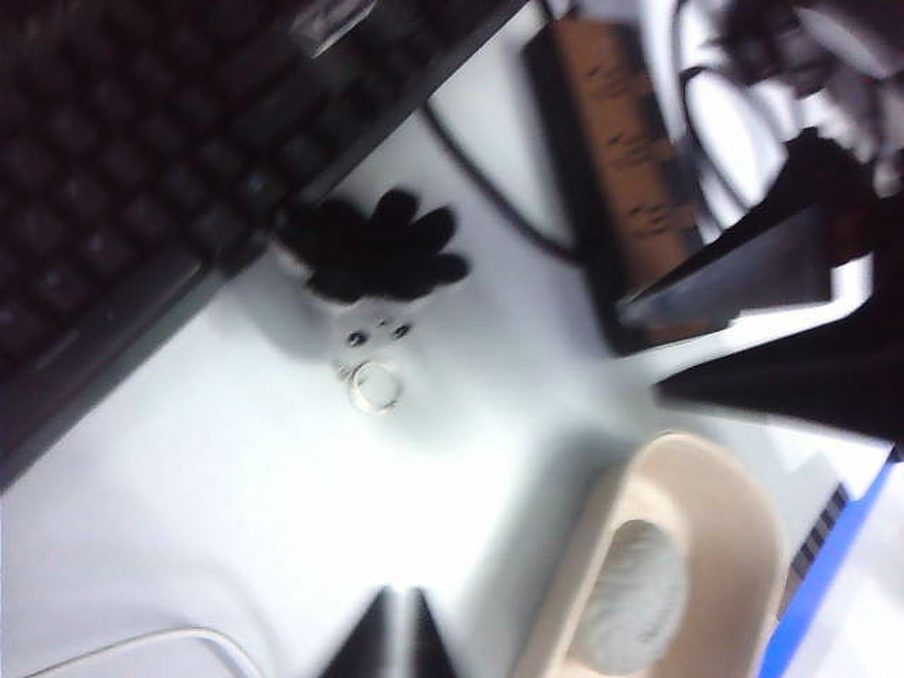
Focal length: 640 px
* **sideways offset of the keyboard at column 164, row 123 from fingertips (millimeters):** left by 105
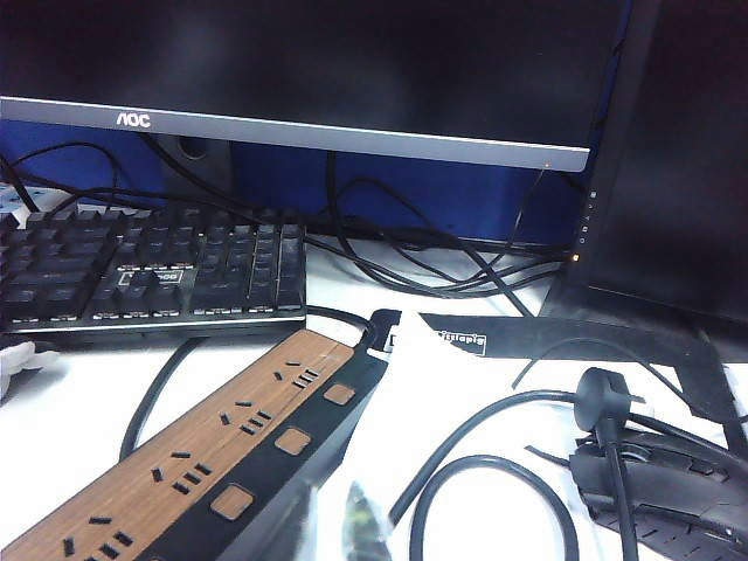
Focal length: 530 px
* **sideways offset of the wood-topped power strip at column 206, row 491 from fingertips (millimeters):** left by 69
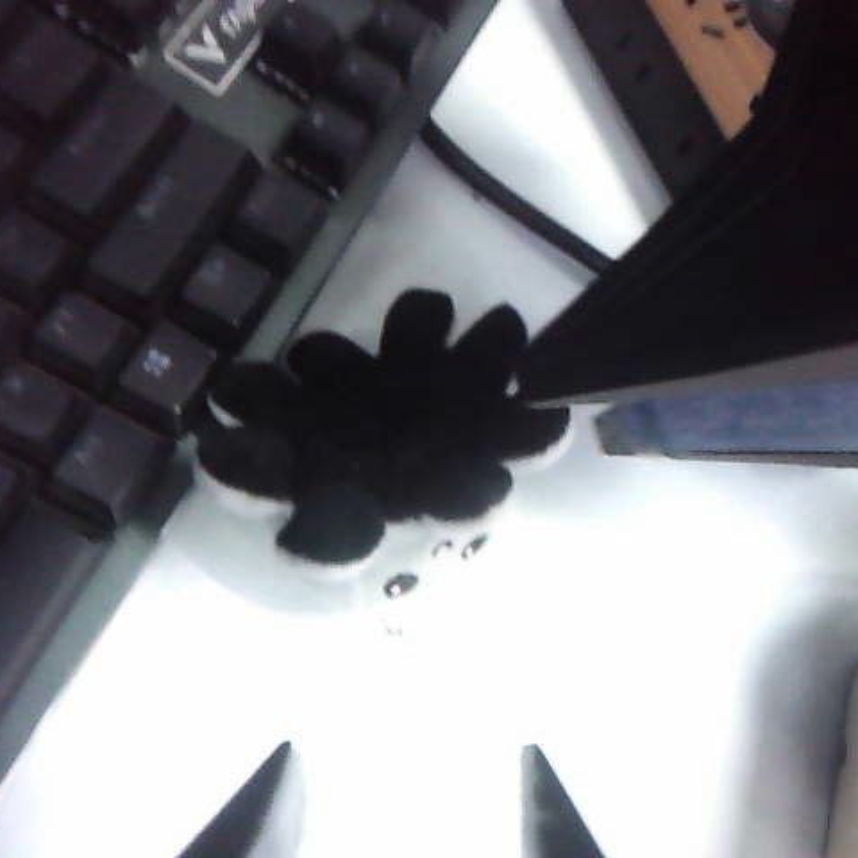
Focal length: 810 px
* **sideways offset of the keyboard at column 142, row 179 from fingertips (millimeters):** left by 70
